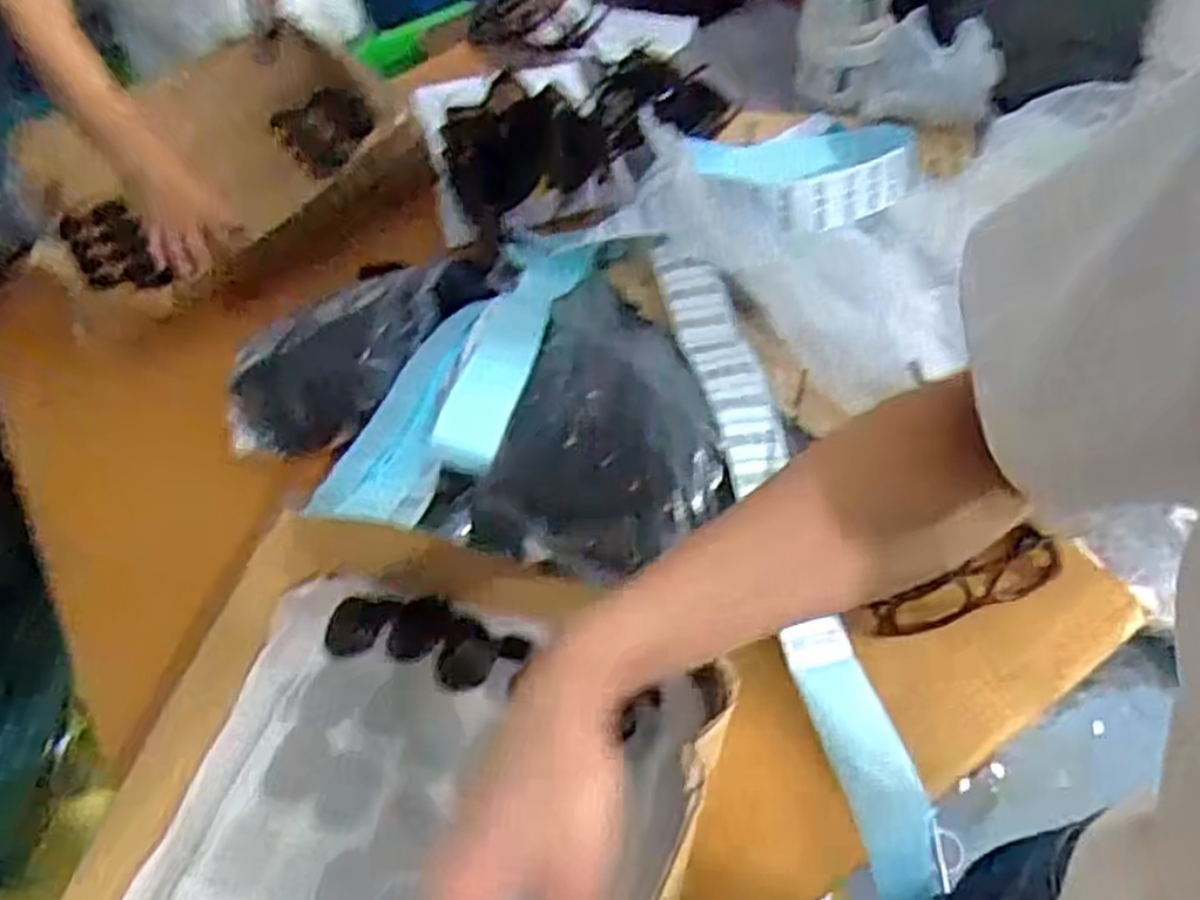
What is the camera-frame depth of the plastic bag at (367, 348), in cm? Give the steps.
Edges: (246, 453), (443, 258)
Actual size across the line of sight: about 24.1 cm
Size in pixels = sqrt((443 - 246)^2 + (453 - 258)^2) = 277 px
Focal length: about 870 px
Depth = focal length * actual size / size in pixels = 870 * 24.1 / 277 = 75.7 cm
